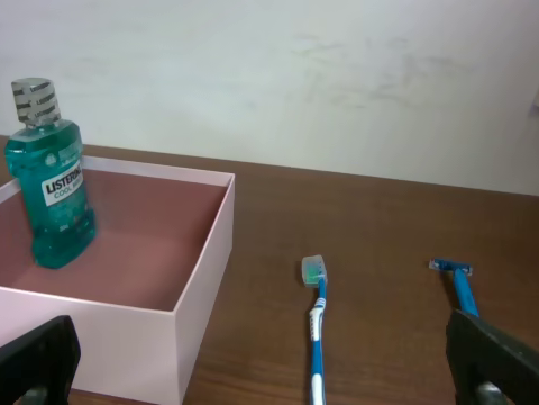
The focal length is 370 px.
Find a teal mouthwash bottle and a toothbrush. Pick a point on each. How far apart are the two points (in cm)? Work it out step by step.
Teal mouthwash bottle: at (44, 147), depth ≈ 30.6 cm
Toothbrush: at (313, 264), depth ≈ 37.3 cm
Difference across the image ≈ 26.3 cm
Depth difference = 37.3 - 30.6 = 6.7 cm
Total distance = √(difference across the image² + depth difference²) = √(26.3² + 6.7²) = 27.1 cm
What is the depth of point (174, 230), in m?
0.41
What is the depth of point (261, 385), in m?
0.27
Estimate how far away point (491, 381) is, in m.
0.07
